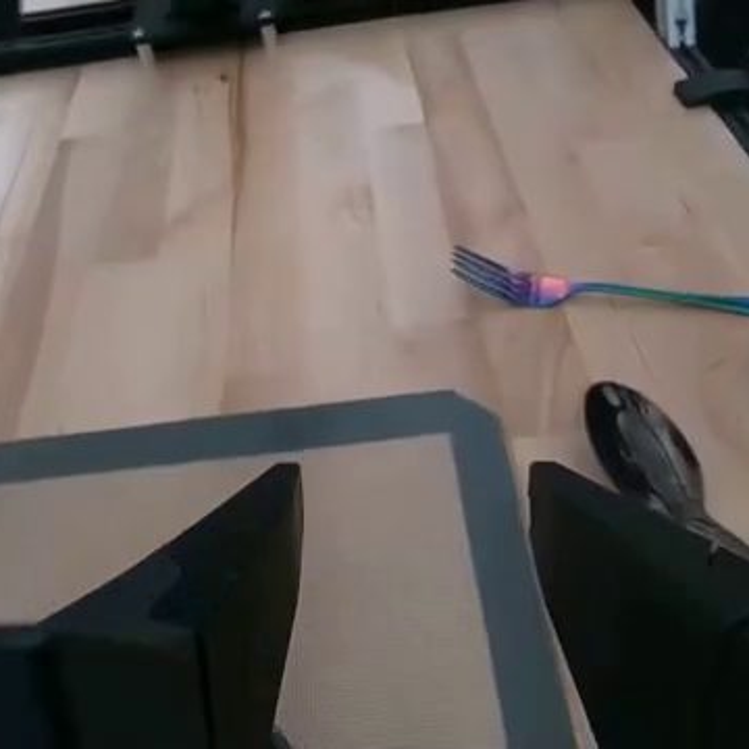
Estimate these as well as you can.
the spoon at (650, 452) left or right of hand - Right
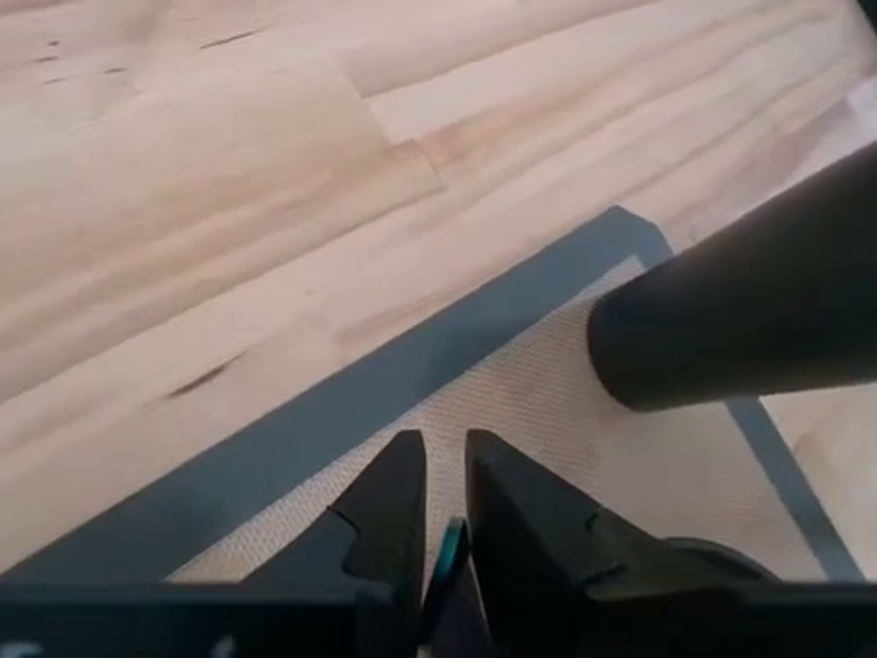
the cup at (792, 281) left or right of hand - Right
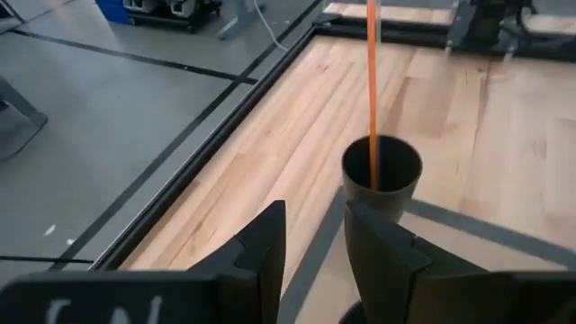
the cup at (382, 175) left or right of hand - Right
